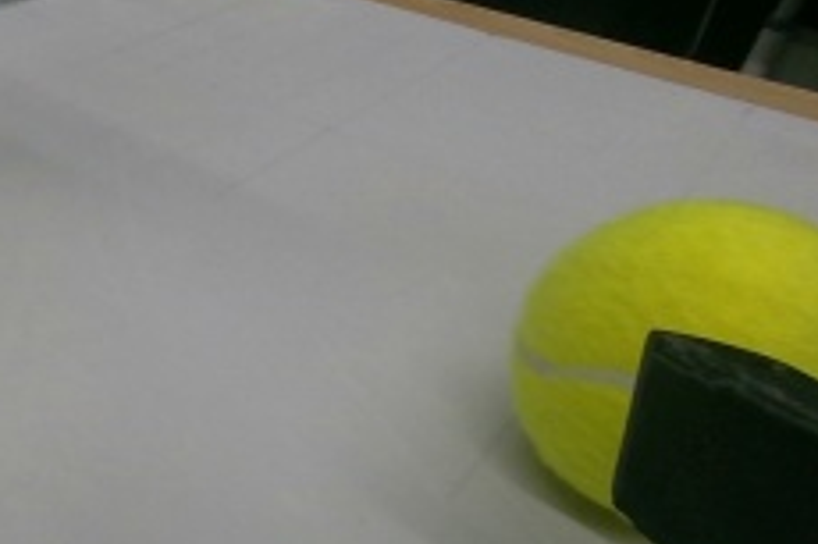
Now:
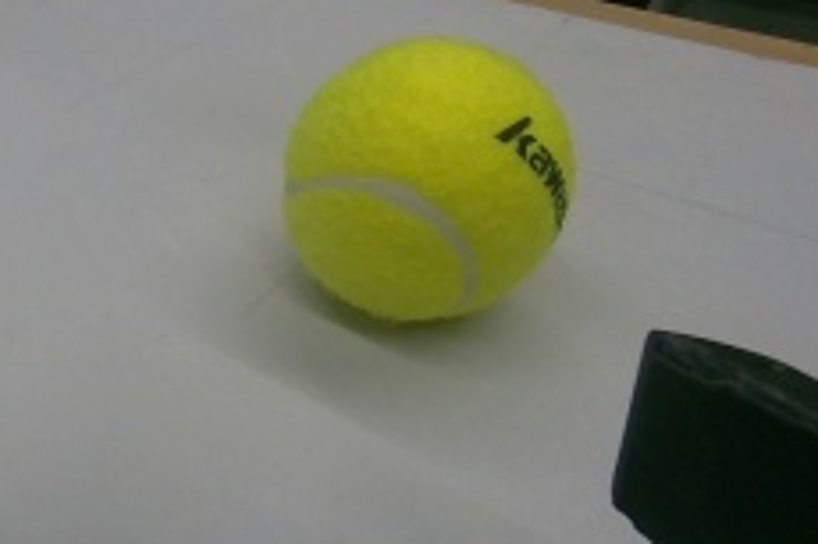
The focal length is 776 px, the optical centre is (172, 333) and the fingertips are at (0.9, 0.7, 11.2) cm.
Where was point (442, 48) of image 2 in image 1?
[759, 225]
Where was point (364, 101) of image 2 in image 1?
[658, 285]
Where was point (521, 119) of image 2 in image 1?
out of view
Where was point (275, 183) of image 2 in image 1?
[488, 331]
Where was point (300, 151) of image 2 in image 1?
[555, 326]
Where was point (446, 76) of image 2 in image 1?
[774, 267]
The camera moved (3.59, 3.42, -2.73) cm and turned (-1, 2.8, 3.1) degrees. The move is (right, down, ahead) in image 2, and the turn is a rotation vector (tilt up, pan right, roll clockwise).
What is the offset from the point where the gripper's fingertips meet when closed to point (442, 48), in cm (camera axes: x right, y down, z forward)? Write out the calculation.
Same point in image 1: (759, 225)
Lens distortion: small
Without the rotation = (759, 225) rotated by (1, -2.8, -3.1) degrees = (696, 185)
Shift in x = 696 − 442 = 254 px
Pixels from centre = 696 − 172 = 524 px
Depth = (focal length × move right − pixels from centre × move ahead) ÷ shift = (776 × 3.59 − 524 × (-2.73)) ÷ 254 = (2785.84 − (-1430.52)) ÷ 254 = 4216.36 ÷ 254 = 16.6 cm
Right of the camera = (x − centre x) × depth ÷ focal length = (442 − 172) × 16.6 ÷ 776 = 5.8 cm
Down from the camera = (y − centre y) × depth ÷ focal length = (48 − 333) × 16.6 ÷ 776 = -6.1 cm
Offset = (right, down, depth) − fingertips = (5.8, -6.1, 16.6) − (0.9, 0.7, 11.2) = (4.9, -6.8, 5.4) cm
Between the fingers? no
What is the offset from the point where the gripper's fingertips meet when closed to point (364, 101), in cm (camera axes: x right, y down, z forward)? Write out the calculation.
Same point in image 1: (658, 285)
Lens distortion: small
Without the rotation = (658, 285) rotated by (1, -2.8, -3.1) degrees = (604, 248)
Shift in x = 604 − 364 = 240 px
Pixels from centre = 604 − 172 = 432 px
Depth = (focal length × move right − pixels from centre × move ahead) ÷ shift = (776 × 3.59 − 432 × (-2.73)) ÷ 240 = (2785.84 − (-1179.36)) ÷ 240 = 3965.2 ÷ 240 = 16.5 cm
Right of the camera = (x − centre x) × depth ÷ focal length = (364 − 172) × 16.5 ÷ 776 = 4.1 cm
Down from the camera = (y − centre y) × depth ÷ focal length = (101 − 333) × 16.5 ÷ 776 = -4.9 cm
Offset = (right, down, depth) − fingertips = (4.1, -4.9, 16.5) − (0.9, 0.7, 11.2) = (3.2, -5.6, 5.3) cm
Between the fingers? no
